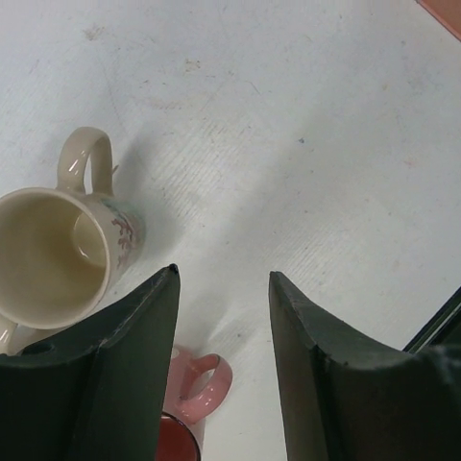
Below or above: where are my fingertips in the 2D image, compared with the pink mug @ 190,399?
above

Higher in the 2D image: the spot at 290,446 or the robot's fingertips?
the robot's fingertips

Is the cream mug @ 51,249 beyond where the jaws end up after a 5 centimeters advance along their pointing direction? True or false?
true

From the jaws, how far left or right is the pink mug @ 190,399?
left by 1.1 inches

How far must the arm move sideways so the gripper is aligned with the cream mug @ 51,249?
left by 6.0 inches

